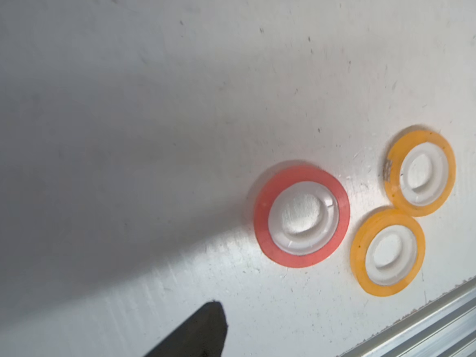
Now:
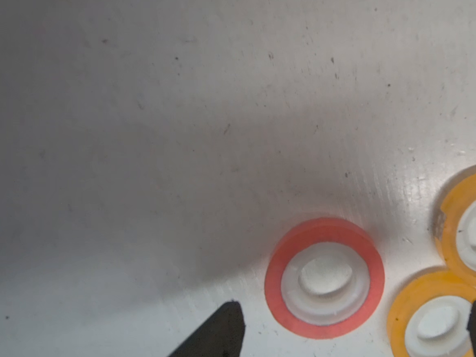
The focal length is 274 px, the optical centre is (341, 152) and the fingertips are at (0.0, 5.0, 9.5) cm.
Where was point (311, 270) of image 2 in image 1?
[292, 209]
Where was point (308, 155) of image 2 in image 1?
[290, 112]
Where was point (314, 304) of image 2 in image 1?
[294, 238]
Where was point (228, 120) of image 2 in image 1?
[224, 80]
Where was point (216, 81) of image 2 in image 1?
[215, 46]
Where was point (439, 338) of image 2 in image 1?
[390, 264]
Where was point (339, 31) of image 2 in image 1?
[314, 18]
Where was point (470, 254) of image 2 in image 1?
[409, 192]
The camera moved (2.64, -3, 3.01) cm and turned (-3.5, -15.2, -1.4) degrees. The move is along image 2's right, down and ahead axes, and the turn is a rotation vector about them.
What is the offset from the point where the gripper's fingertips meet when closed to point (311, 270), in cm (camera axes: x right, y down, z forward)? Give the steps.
Same point in image 1: (292, 209)
Lens distortion: small
Without the rotation = (292, 209) rotated by (3.5, 15.2, 1.4) degrees = (364, 191)
Parallax in y = 191 - 270 = -79 px
Pixels from centre = 191 - 152 = 39 px
Depth = (focal length * move down - pixels from centre * move ahead) / parallax = (274 * (-3) - 39 * 3.01) / (-79) = (-822 - 117.39) / (-79) = -939.39 / (-79) = 11.9 cm
Right of the camera: about -1.3 cm
Down from the camera: about 4.8 cm
From the fingertips = (right, down, depth) - fingertips = (-1.3, 4.8, 11.9) - (0.0, 5.0, 9.5) = (-1.3, -0.2, 2.4) cm
Between the fingers? no
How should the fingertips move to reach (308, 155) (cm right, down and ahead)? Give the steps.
Same point in image 1: (290, 112)
Lens distortion: small
Without the rotation = (290, 112) rotated by (3.5, 15.2, 1.4) degrees = (364, 95)
Parallax in y = 95 - 155 = -60 px
Pixels from centre = 95 - 152 = -57 px
Depth = (focal length * move down - pixels from centre * move ahead) / parallax = (274 * (-3) - (-57) * 3.01) / (-60) = (-822 - (-171.57)) / (-60) = -650.43 / (-60) = 10.8 cm
Right of the camera = (x - centre x) * depth / focal length = (308 - 341) * 10.8 / 274 = -1.3 cm
Down from the camera = (y - centre y) * depth / focal length = (155 - 152) * 10.8 / 274 = 0.1 cm
From the fingertips = (right, down, depth) - fingertips = (-1.3, 0.1, 10.8) - (0.0, 5.0, 9.5) = (-1.3, -4.9, 1.3) cm
Between the fingers? no
